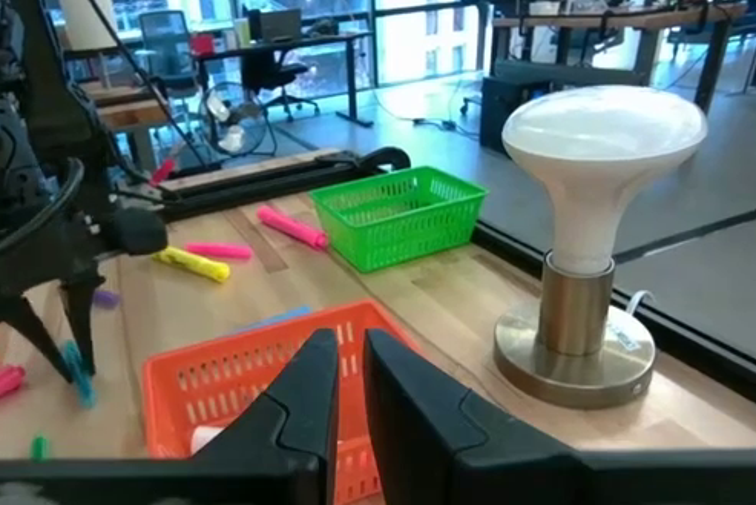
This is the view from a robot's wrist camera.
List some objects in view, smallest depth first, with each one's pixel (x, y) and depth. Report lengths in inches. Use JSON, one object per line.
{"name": "lamp with white bulb", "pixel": [592, 151], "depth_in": 9.4}
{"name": "green marker", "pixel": [40, 448], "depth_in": 12.3}
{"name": "blue marker", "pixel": [71, 353], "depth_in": 15.0}
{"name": "green plastic basket", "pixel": [376, 223], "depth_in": 17.8}
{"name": "pink marker", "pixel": [238, 252], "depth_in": 21.1}
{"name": "pink marker", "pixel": [308, 235], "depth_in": 21.3}
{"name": "office chair", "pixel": [167, 56], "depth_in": 148.4}
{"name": "office chair", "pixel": [259, 69], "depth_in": 167.3}
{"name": "black desk", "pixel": [348, 39], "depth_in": 173.9}

